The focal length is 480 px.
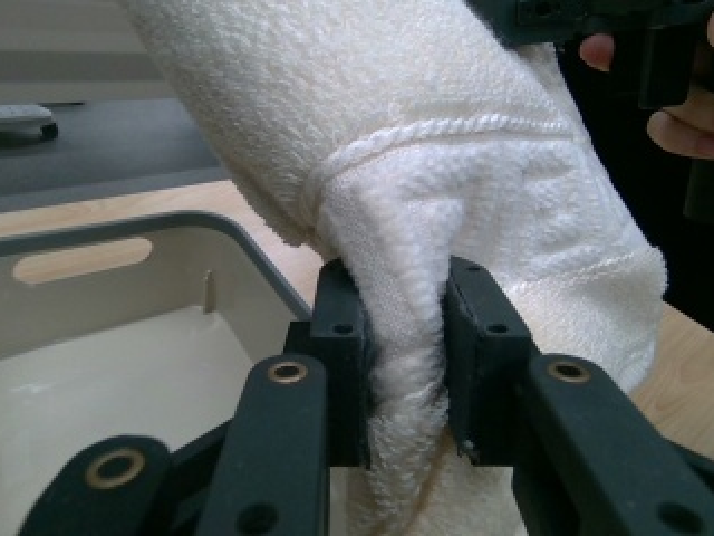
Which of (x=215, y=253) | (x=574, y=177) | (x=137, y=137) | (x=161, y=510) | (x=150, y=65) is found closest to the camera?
(x=161, y=510)

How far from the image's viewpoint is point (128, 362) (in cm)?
33.3

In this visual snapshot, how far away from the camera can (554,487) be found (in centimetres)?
6.8

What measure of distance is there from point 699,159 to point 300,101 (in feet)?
0.672

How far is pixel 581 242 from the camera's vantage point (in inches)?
5.05

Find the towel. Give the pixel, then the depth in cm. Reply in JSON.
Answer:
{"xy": [458, 168], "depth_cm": 9.7}

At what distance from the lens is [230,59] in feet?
0.286

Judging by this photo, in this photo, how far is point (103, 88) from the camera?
1.259 meters

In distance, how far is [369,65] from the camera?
0.093m

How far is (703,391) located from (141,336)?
1.599ft

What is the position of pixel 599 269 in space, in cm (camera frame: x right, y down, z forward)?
(6.5, 0.0, 13.0)

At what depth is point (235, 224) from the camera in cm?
33.9

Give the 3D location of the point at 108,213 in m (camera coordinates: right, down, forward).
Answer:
(-0.244, -0.054, 0.467)

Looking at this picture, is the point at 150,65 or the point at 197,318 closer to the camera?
the point at 197,318

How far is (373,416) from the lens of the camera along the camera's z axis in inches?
3.50

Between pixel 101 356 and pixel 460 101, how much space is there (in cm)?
32.0

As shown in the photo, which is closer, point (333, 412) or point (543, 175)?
point (333, 412)

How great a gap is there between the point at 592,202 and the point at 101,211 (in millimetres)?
462
